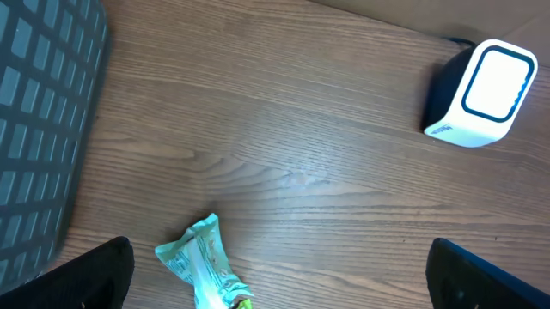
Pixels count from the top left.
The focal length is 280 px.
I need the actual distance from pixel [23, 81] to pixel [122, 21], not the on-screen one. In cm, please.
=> 21.2 cm
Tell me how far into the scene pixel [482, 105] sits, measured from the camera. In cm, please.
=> Around 35.3 cm.
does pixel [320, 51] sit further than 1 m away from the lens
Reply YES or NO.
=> NO
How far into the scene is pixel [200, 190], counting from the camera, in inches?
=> Looks like 14.4 in.
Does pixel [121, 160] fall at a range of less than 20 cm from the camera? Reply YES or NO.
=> NO
